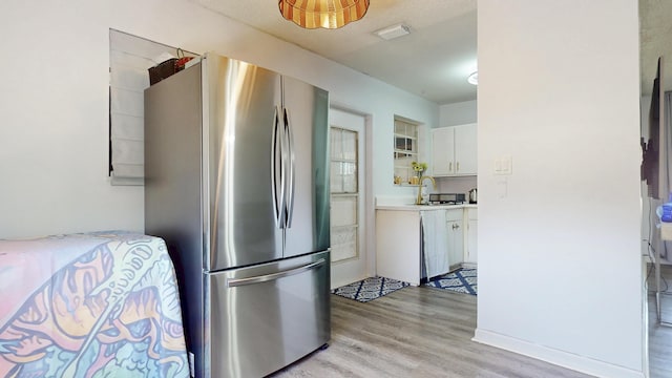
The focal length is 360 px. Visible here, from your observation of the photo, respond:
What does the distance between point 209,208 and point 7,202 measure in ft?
3.44

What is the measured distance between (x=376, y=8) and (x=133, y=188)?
211 cm

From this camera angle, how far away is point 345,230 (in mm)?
4113

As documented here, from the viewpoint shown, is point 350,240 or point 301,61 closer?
point 301,61

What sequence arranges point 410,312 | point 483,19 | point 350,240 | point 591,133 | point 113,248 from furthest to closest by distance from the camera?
1. point 350,240
2. point 410,312
3. point 483,19
4. point 591,133
5. point 113,248

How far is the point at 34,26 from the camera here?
6.27 ft

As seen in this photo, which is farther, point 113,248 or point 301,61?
point 301,61

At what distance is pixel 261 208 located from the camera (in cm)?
200

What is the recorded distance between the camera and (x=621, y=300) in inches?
77.8

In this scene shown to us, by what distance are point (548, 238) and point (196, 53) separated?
269 cm

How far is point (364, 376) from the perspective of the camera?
2023 mm

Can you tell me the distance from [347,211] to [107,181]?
2.51 m

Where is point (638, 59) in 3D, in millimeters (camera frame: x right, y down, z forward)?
(1644, -704, 1931)

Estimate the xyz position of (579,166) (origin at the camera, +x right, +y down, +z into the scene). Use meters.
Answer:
(1.45, -0.13, 2.12)

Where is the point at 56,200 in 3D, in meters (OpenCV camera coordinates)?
(-1.55, 0.06, 1.97)

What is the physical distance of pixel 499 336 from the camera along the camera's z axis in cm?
239

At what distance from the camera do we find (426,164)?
209 inches

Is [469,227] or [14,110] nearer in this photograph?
[14,110]

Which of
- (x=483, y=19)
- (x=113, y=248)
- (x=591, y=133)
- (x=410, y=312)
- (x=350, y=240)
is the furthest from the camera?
(x=350, y=240)

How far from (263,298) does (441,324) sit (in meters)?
1.55

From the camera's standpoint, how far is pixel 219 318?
1816mm

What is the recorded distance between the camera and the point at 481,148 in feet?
8.17

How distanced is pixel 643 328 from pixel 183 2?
3503 mm
